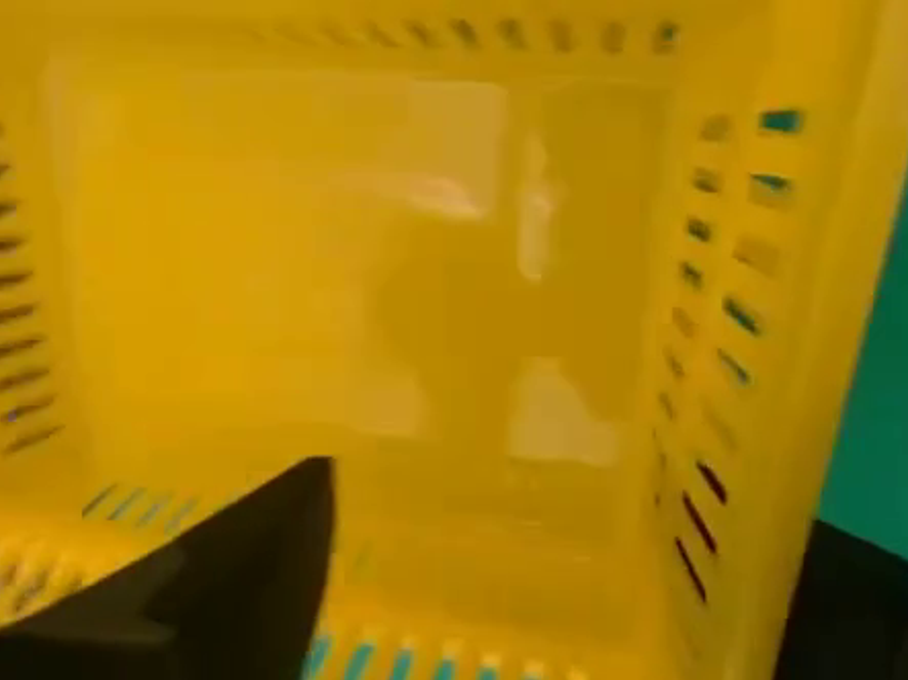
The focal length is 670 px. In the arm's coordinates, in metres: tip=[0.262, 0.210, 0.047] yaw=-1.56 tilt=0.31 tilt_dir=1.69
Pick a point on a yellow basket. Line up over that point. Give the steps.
Yellow basket: at (363, 304)
Spot straight below the gripper: (541, 413)
Offset right in the image ≈ -0.038 m
Offset up in the image ≈ 0.019 m
Image right, in the arm's axes = (cos(yaw), sin(yaw)) = (cos(-1.56), sin(-1.56)) = (0.011, -1.000)
Image up, in the arm's axes = (-sin(yaw), cos(yaw)) = (1.000, 0.011)
Move = offset right × image right + offset up × image up = -0.038 × (0.011, -1.000) + 0.019 × (1.000, 0.011) = (0.019, 0.038) m
New position = tip + move = (0.262, 0.210) + (0.019, 0.038) = (0.281, 0.248) m
Length of the move = √(0.019² + 0.038²) = 0.042 m
Lined up to begin with (within 0.02 m)? 0.042 ≥ 0.02, so no
